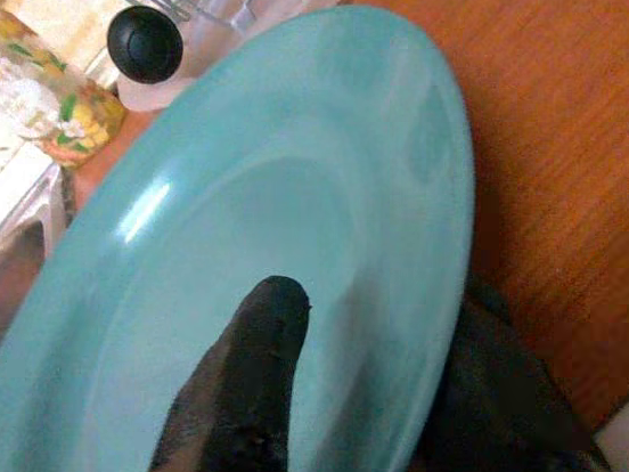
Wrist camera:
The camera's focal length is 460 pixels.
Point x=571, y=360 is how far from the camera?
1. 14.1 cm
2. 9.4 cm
2.
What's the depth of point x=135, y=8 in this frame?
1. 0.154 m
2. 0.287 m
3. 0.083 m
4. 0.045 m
2.
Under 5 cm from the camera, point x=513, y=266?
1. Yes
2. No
2.
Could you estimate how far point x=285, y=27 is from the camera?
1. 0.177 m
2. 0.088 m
1.
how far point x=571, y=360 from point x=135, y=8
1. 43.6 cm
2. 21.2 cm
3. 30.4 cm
3.
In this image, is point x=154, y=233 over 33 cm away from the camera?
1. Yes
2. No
2.
